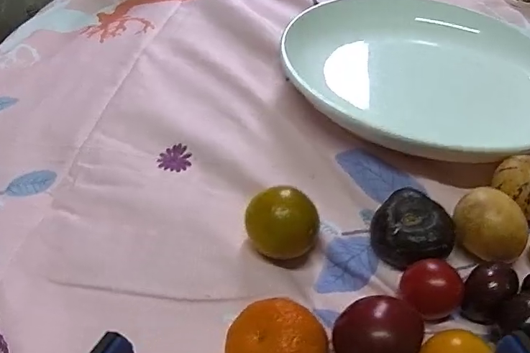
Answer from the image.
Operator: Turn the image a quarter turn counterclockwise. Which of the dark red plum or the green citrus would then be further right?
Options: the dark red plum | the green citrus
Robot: the dark red plum
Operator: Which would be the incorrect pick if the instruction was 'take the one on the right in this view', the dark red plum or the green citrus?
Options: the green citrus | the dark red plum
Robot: the green citrus
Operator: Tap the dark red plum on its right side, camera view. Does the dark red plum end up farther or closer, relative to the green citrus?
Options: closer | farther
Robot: closer
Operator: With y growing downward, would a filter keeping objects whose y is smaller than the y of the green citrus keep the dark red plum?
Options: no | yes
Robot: no
